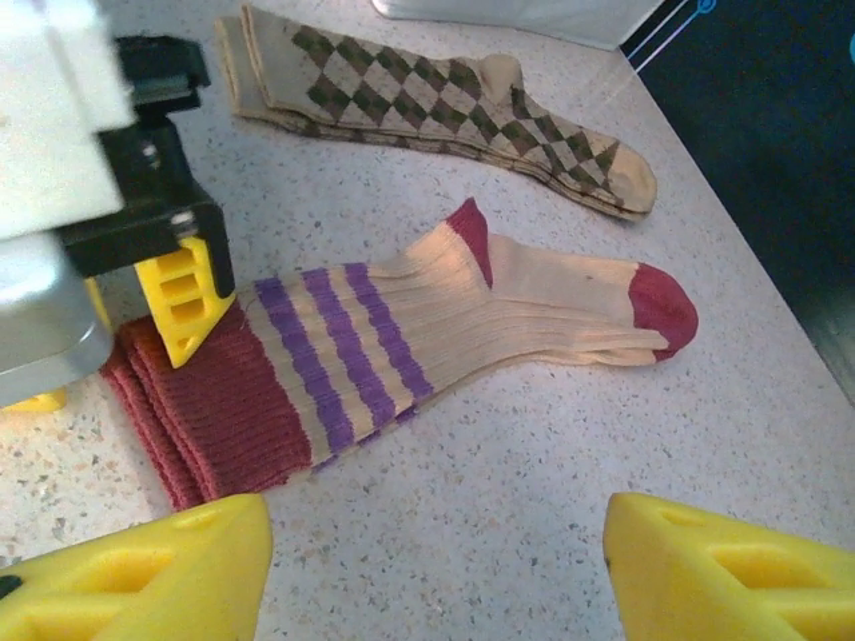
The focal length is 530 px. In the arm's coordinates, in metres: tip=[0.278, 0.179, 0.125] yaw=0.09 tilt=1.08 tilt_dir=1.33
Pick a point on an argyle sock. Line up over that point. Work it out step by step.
Argyle sock: at (303, 79)
Where the gripper would land: (261, 572)
Gap right in the image ≈ -0.018 m, after correcting for the viewing angle (in raw pixels, the point is right of the landing spot)
Gap up in the image ≈ 0.244 m
Image right, in the arm's axes = (cos(yaw), sin(yaw)) = (cos(0.09), sin(0.09)) = (0.996, 0.090)
Image up, in the arm's axes = (-sin(yaw), cos(yaw)) = (-0.090, 0.996)
Move = gap right · image right + gap up · image up = -0.018 · (0.996, 0.090) + 0.244 · (-0.090, 0.996) = (-0.040, 0.241) m
Target = tip + move = (0.278, 0.179) + (-0.040, 0.241) = (0.238, 0.420) m
Distance to move = √((-0.040)² + 0.241²) = 0.244 m
Lined up before the move (within 0.02 m)? 0.244 ≥ 0.02, so no
